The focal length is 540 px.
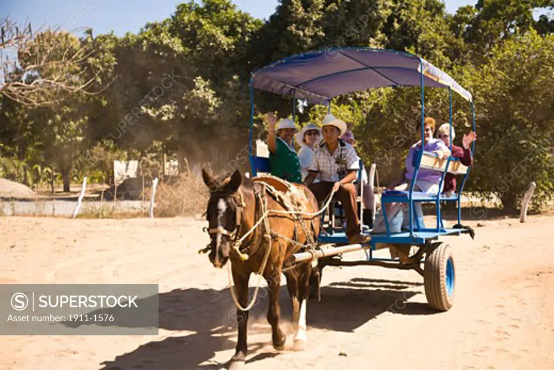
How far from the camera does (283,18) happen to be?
86.2 feet

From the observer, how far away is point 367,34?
83.9 feet

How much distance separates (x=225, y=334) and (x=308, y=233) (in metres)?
1.54

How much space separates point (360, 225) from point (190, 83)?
21.8 meters

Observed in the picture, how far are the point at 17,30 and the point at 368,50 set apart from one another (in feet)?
29.4

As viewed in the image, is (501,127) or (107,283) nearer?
(107,283)

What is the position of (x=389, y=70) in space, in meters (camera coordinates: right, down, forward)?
(1.66, -1.69, 7.93)

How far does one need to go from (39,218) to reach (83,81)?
11.8 meters

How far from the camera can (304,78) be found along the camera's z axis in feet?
27.3

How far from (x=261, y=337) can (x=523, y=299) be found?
3897mm

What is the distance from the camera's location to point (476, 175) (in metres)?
18.2

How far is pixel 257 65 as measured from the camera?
27422 millimetres

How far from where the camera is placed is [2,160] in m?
40.8

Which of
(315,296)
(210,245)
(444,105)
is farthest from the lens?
(444,105)

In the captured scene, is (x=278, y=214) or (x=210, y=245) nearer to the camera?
(x=210, y=245)

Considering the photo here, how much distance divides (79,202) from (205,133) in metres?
11.9

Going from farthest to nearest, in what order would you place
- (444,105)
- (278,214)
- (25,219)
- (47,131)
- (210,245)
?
(47,131)
(444,105)
(25,219)
(278,214)
(210,245)

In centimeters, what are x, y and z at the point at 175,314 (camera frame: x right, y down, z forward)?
(-135, 171, 711)

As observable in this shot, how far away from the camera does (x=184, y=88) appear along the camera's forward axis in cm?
2702

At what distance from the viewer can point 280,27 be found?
2638 centimetres

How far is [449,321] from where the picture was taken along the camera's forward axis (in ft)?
21.9

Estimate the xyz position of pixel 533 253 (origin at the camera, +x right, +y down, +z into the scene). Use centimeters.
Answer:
(534, 143, 1124)
